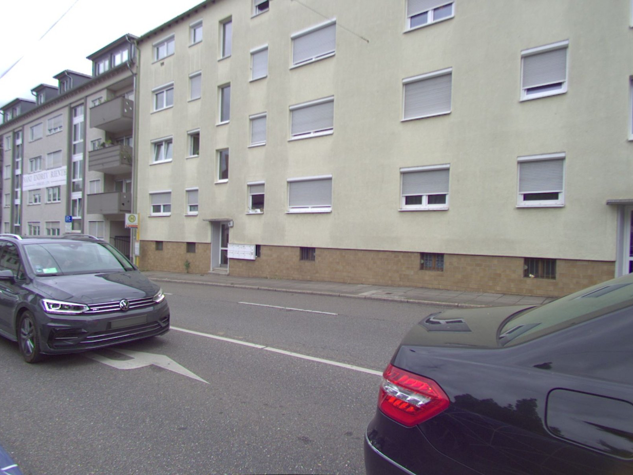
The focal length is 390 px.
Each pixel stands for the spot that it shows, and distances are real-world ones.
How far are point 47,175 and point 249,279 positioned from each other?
2474 centimetres

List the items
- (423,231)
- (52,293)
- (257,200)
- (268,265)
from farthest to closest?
1. (257,200)
2. (268,265)
3. (423,231)
4. (52,293)

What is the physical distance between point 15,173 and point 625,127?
44817 millimetres

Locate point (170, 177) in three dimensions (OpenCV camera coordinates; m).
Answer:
(-7.91, -3.14, 20.88)

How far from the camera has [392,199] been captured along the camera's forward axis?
13.5m

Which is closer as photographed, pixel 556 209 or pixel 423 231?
pixel 556 209

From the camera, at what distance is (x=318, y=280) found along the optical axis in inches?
599

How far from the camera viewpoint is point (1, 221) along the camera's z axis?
1561 inches

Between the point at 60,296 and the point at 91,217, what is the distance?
2518 cm

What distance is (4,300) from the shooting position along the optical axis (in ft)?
16.7

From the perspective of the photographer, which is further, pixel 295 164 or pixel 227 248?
pixel 227 248

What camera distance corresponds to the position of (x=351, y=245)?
1439 cm

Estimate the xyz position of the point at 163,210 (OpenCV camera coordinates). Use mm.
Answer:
(-8586, -1457, 21648)

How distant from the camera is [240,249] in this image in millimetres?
17595

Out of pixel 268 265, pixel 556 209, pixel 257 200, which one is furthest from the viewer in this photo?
pixel 257 200

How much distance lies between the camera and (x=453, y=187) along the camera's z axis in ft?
40.6

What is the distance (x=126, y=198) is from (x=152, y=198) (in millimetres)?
2124

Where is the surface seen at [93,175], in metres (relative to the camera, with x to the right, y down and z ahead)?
(-15.44, -4.17, 26.36)

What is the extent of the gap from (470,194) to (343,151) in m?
4.75

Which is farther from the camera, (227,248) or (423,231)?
(227,248)

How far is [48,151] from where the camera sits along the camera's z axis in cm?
3116

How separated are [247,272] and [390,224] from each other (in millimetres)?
7079

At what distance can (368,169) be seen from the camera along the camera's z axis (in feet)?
46.0
